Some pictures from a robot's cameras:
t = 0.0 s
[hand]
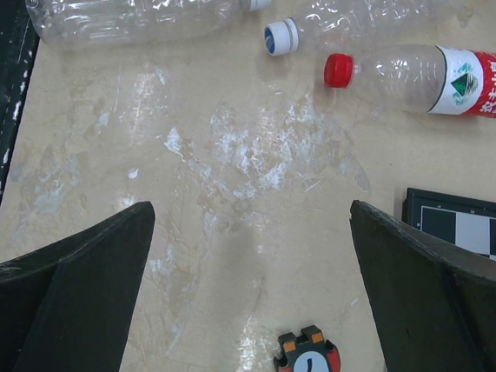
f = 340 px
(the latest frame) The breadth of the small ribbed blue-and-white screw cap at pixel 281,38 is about 1.2 inches.
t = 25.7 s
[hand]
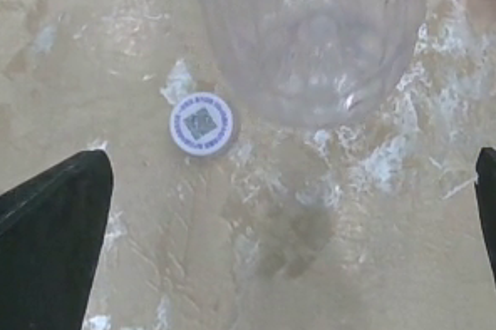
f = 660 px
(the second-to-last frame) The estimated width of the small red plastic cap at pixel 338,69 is 1.1 inches.
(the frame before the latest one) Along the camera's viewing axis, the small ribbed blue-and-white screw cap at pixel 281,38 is 12.4 inches out.
